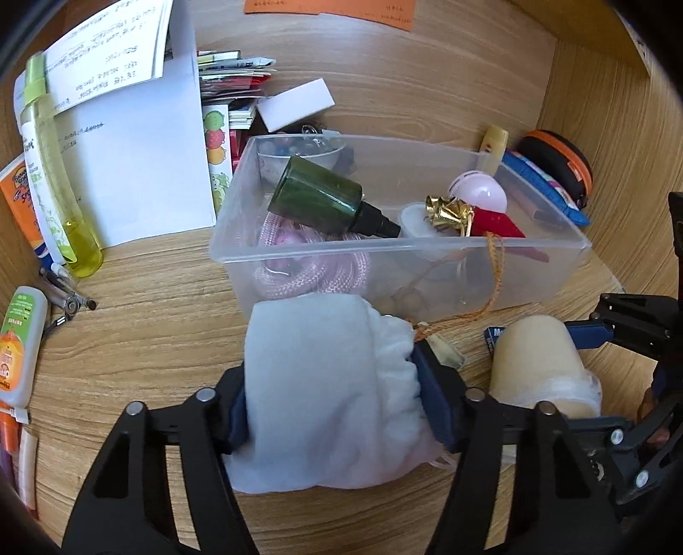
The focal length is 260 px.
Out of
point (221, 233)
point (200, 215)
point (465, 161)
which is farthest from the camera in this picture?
point (465, 161)

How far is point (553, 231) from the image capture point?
0.171 metres

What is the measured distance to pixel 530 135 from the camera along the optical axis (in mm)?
317

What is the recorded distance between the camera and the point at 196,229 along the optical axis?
0.212 meters

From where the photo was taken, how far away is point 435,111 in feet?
1.010

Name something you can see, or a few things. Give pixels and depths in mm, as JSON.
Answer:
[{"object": "soft white cloth pouch", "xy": [325, 384], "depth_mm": 81}]

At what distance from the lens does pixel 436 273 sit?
12.6cm

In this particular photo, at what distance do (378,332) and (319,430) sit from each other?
4.5cm

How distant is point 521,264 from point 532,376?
0.075m

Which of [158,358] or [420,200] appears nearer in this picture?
[158,358]

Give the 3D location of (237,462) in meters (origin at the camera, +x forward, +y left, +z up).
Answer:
(0.065, 0.034, -0.060)

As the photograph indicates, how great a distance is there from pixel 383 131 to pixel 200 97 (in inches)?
9.85

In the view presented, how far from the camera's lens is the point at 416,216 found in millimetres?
197

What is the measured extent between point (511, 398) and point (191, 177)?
0.259m

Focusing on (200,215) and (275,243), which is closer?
(275,243)

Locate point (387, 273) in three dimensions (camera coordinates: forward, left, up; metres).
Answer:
(0.118, -0.021, 0.002)

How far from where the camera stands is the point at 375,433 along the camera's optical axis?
75 mm

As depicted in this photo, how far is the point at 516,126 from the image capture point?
0.341 m
